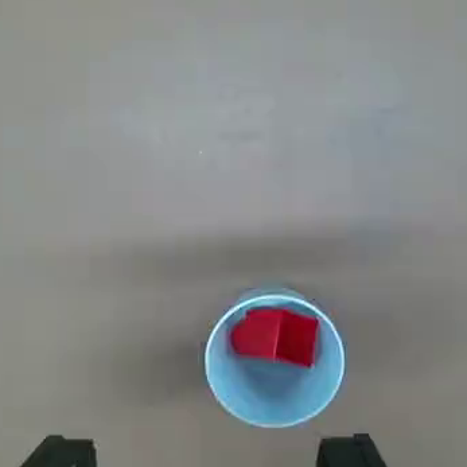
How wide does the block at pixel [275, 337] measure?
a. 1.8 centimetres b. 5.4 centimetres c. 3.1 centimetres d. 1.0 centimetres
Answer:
c
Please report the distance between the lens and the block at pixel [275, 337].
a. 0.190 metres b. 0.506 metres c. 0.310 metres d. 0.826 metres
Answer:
c
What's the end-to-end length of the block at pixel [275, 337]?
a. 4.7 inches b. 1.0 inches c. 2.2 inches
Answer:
c
